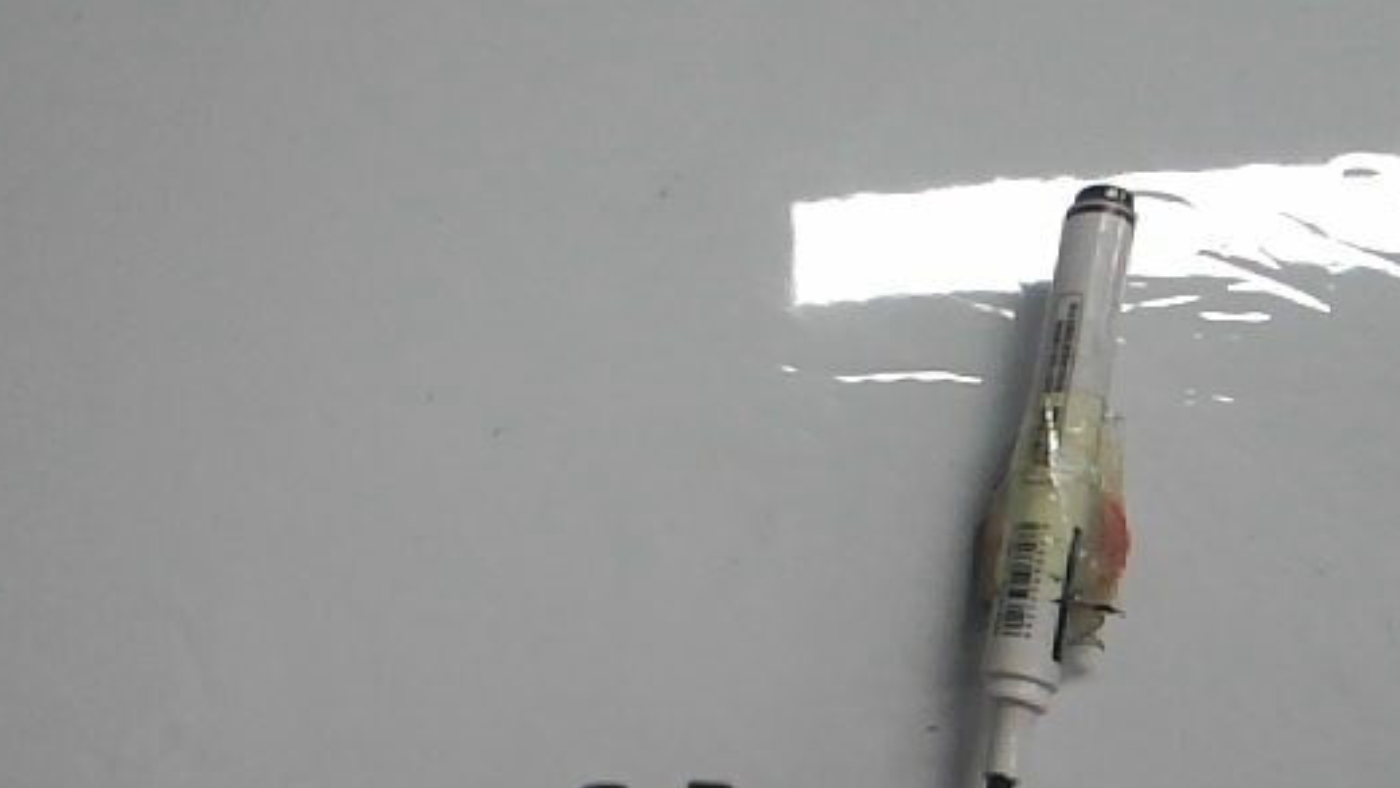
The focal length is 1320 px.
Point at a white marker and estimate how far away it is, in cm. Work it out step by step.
Position in the image: (1052, 504)
Opposite edges: (996, 500), (1122, 502)
Size in the image = sqrt((1122 - 996)^2 + (502 - 500)^2) = 126 px
Physical size: about 2.5 cm
Depth = focal length * physical size / size in the image = 1320 * 2.5 / 126 = 26.2 cm
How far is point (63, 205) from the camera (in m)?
0.310
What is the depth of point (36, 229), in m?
0.308
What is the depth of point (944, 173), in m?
0.313
